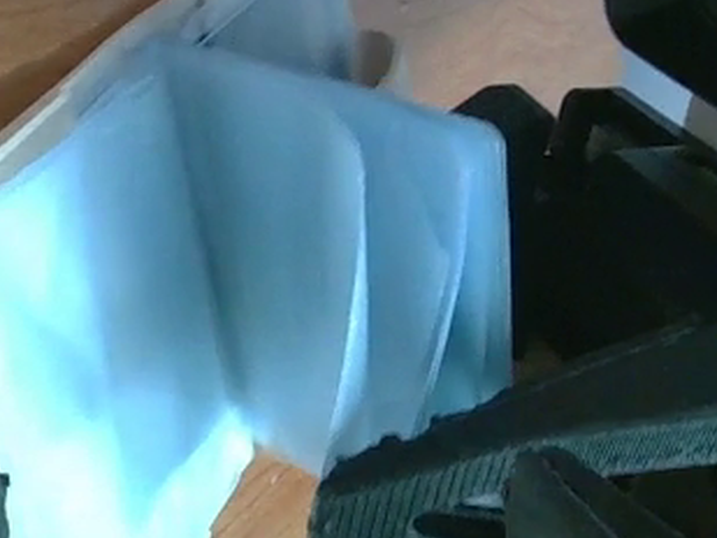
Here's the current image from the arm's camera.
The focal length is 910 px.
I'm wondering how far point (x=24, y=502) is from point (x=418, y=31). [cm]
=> About 19.2 centimeters
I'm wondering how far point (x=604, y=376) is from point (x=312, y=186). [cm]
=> About 5.2 centimeters
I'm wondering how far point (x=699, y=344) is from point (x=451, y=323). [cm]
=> About 3.9 centimeters
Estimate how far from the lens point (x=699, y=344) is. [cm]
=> About 14.5 centimeters
